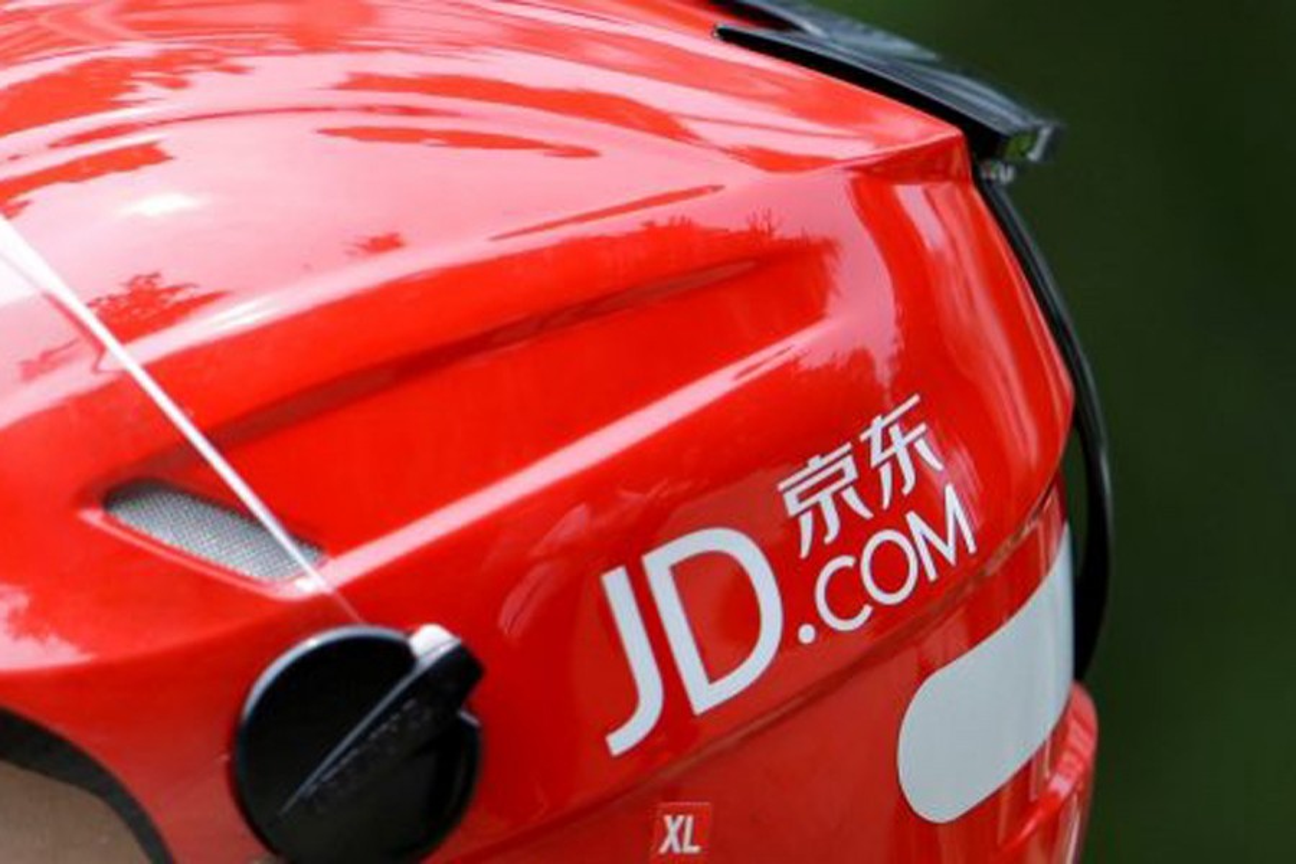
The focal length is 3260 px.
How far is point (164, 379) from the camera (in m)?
0.646
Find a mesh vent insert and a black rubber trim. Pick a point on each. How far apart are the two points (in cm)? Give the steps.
Mesh vent insert: at (205, 530), depth: about 64.9 cm
Black rubber trim: at (1083, 429), depth: about 82.7 cm
Offset across the image: about 20.0 cm
Depth offset = 82.7 - 64.9 = 17.8 cm
Total distance = sqrt(offset across the image^2 + depth offset^2) = sqrt(20.0^2 + 17.8^2) = 26.8 cm
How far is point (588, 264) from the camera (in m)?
0.681
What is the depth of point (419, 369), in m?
0.662
